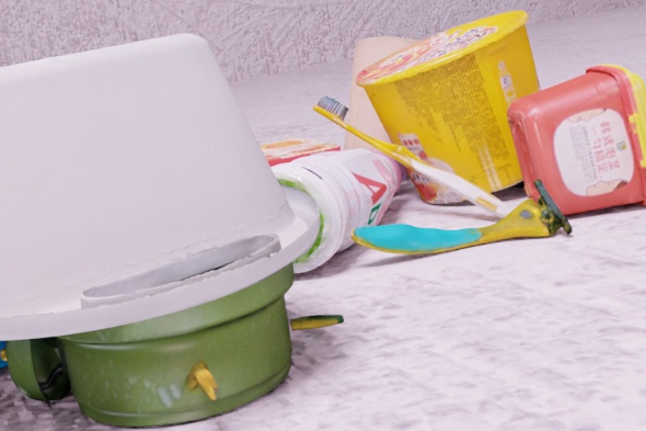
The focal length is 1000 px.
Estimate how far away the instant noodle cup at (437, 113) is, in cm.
76.6
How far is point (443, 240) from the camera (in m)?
0.602
